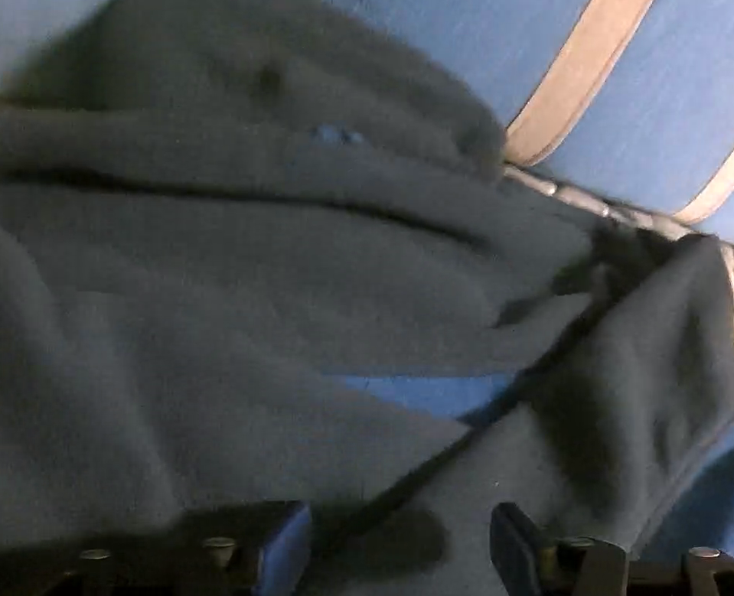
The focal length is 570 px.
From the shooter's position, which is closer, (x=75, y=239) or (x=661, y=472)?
(x=75, y=239)

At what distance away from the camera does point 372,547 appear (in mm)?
145

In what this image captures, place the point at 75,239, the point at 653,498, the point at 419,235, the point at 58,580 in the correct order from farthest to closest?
the point at 419,235, the point at 653,498, the point at 75,239, the point at 58,580

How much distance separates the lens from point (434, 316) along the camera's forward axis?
223mm

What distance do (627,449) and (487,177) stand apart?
14.5 centimetres

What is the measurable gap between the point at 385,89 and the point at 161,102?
0.314 ft

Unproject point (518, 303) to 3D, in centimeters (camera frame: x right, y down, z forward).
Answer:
(7.0, 0.2, 25.7)

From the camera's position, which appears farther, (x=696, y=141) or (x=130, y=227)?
(x=696, y=141)

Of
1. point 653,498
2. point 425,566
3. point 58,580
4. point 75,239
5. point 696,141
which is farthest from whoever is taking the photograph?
point 696,141

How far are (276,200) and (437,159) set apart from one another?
81 mm

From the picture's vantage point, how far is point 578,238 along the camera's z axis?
0.309 metres

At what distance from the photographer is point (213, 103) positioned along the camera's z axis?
196 millimetres

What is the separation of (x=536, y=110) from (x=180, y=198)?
8.89 inches

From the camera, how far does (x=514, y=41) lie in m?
0.286

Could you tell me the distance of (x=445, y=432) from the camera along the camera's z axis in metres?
0.189

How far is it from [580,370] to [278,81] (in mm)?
170

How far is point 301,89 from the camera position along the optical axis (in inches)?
8.29

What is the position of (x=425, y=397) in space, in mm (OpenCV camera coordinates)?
(21, 35, 200)

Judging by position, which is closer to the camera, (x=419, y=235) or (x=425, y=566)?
(x=425, y=566)

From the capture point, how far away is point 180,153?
0.627 ft

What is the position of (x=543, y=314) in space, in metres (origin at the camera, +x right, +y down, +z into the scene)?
(0.083, 0.007, 0.258)

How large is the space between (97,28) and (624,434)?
0.269 metres

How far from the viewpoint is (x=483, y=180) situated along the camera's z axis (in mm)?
267
